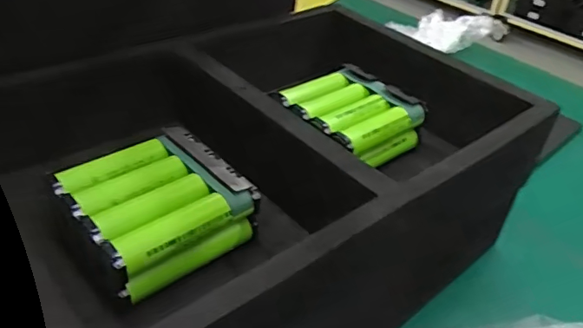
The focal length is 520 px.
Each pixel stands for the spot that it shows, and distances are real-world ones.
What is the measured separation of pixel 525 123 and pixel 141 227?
402 millimetres

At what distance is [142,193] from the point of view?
0.47 m

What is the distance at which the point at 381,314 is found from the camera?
1.587ft

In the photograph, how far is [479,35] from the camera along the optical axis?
47.80 inches

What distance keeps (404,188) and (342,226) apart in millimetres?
81

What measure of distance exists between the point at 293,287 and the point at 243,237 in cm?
14.7

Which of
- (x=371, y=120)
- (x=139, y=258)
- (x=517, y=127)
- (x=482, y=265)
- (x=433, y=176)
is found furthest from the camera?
(x=482, y=265)

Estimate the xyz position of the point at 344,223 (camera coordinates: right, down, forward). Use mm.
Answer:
(41, 46, 399)

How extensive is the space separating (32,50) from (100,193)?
0.24m

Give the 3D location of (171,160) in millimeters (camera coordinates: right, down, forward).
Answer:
(-115, -3, 500)

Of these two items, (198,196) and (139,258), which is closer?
(139,258)

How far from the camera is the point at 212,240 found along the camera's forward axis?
474 millimetres

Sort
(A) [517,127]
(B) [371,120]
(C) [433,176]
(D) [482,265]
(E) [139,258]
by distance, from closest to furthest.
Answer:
(E) [139,258]
(C) [433,176]
(A) [517,127]
(B) [371,120]
(D) [482,265]

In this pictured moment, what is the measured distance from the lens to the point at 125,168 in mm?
488

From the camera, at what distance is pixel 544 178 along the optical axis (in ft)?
2.90

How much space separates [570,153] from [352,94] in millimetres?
523

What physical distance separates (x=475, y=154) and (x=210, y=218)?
0.26 metres

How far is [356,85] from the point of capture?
66.9cm

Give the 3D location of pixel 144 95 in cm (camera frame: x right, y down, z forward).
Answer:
(-15.0, -7.0, 53.1)

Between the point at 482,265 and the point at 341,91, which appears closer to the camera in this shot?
the point at 341,91

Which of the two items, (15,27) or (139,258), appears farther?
(15,27)

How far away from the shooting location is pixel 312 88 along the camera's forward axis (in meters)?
0.66

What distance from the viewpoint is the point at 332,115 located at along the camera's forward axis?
59.7cm
